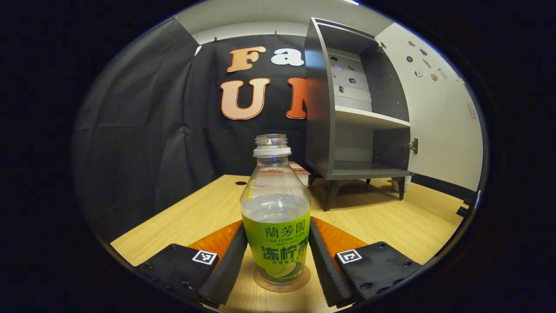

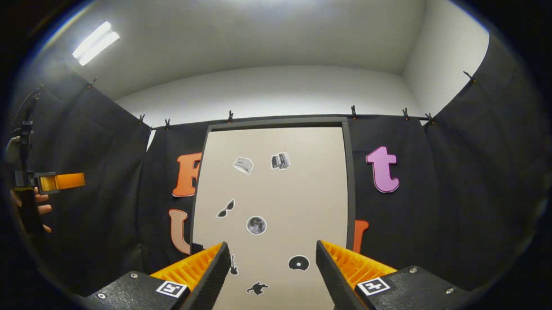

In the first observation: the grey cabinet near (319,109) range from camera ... 42.9 centimeters
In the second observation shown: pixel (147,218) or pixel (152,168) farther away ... Pixel (152,168)
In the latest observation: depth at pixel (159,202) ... 82.3 centimeters
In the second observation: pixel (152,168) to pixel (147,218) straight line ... 33.8 centimeters
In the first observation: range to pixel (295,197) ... 10.2 centimeters
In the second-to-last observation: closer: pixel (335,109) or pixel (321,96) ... Pixel (335,109)
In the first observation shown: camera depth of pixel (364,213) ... 35.1 centimeters
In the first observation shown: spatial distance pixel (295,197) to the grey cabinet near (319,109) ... 41.6 centimeters
